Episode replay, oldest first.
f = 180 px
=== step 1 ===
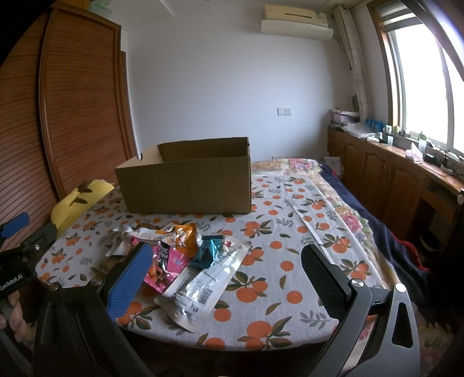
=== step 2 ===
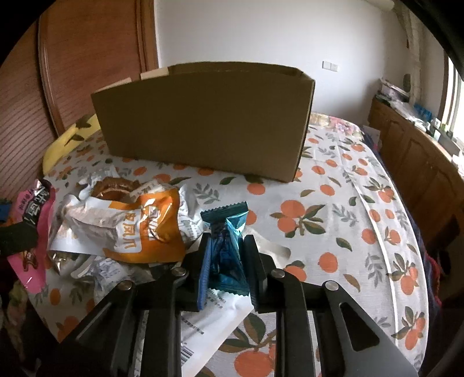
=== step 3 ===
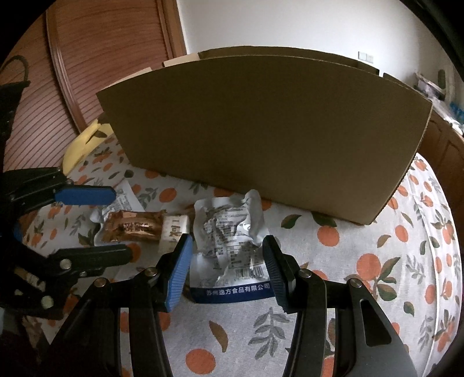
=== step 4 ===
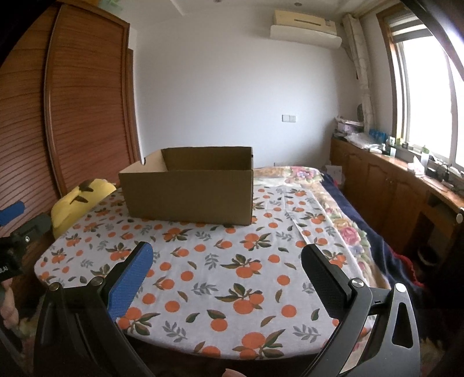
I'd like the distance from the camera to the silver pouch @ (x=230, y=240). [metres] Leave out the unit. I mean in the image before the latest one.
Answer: 0.12
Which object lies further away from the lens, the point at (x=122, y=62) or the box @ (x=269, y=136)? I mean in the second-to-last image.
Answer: point at (x=122, y=62)
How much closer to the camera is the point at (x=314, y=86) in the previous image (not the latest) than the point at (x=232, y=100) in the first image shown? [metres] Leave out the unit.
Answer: 1.83
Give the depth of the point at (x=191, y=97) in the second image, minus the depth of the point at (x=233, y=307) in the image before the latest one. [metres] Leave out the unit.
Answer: 0.06
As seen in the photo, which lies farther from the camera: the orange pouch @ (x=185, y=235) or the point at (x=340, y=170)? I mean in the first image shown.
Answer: point at (x=340, y=170)
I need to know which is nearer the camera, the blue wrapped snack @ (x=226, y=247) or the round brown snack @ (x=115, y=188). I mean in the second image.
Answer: blue wrapped snack
